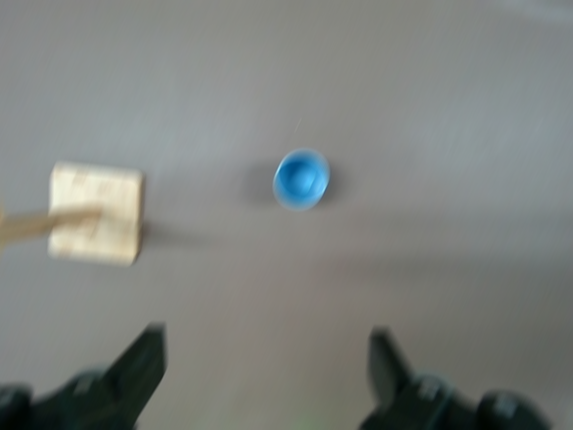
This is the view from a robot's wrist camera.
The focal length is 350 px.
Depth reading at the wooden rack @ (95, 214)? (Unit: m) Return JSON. {"value_m": 0.608}
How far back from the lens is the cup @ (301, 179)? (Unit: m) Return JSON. {"value_m": 0.623}
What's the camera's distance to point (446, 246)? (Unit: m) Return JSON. {"value_m": 0.646}
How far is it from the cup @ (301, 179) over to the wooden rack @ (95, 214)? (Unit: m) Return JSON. {"value_m": 0.367}
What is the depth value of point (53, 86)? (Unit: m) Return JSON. {"value_m": 0.607}
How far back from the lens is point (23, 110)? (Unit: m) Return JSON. {"value_m": 0.612}
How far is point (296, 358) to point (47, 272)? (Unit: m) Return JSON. {"value_m": 0.500}
